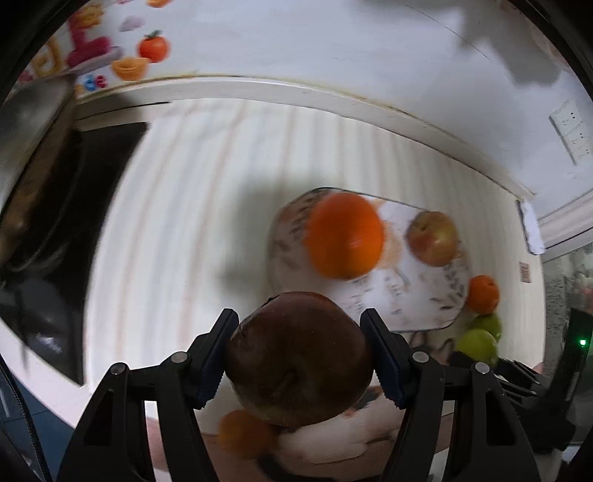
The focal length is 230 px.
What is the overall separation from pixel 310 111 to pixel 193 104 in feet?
0.653

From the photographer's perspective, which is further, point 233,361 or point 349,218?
point 349,218

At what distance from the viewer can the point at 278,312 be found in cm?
8.7

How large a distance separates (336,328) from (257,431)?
16.0 cm

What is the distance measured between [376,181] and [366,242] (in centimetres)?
16.1

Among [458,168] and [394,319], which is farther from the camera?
[458,168]

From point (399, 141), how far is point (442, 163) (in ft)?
0.349

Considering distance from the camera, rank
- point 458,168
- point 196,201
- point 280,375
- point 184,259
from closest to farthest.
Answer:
point 280,375
point 184,259
point 196,201
point 458,168

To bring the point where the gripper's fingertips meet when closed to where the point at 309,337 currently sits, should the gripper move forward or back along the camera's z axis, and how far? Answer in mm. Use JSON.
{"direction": "back", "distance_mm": 51}

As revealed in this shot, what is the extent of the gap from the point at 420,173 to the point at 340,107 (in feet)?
0.577

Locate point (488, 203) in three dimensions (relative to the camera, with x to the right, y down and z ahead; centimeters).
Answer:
(42.3, -10.6, 36.4)

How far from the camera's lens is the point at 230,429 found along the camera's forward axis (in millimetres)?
152

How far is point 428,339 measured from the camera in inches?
10.00

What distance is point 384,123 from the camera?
335 millimetres

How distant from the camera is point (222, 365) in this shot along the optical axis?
0.278 feet

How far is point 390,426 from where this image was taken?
212mm

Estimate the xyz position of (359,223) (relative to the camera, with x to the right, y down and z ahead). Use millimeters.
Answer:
(52, -24, 188)

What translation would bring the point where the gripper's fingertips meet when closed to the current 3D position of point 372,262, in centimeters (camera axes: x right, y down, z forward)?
(6.7, -2.5, 6.5)

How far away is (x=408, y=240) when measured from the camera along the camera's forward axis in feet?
0.887

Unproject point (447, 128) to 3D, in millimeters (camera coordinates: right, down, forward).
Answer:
(288, -238, 321)

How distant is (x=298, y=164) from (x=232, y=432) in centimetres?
31.9

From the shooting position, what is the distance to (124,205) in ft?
0.758

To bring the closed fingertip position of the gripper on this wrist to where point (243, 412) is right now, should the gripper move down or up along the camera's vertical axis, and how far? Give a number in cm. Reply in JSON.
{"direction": "down", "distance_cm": 11.7}

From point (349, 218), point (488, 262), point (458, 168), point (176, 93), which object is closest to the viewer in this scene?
point (349, 218)

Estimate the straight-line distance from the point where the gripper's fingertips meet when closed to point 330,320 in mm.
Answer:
48

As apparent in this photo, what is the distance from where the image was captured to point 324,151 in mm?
305

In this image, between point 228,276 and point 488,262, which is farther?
point 488,262
